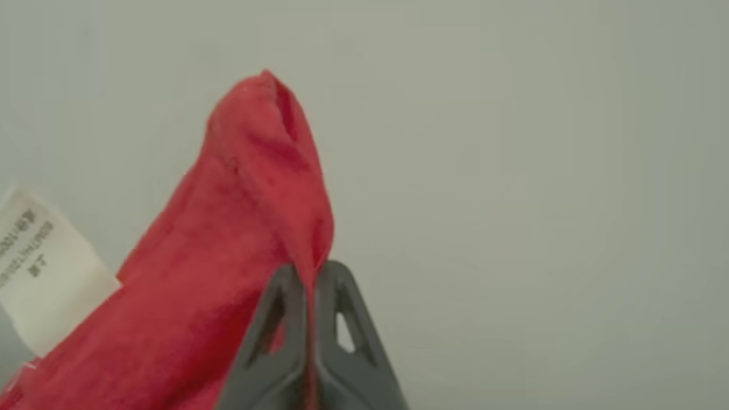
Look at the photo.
What's the depth to point 628,218? A rough figure will do. Around 45 cm.
Point 382,221 from point 439,239, distance? A rough figure will do. Around 5 cm.
What distance is point 219,80 from the camera at? A rough figure will do. Around 49 cm.
